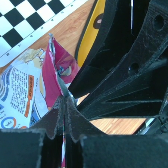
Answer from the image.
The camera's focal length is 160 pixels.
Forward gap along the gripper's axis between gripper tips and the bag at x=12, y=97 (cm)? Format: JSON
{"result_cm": 6.3}
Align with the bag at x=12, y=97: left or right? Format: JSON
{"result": "left"}
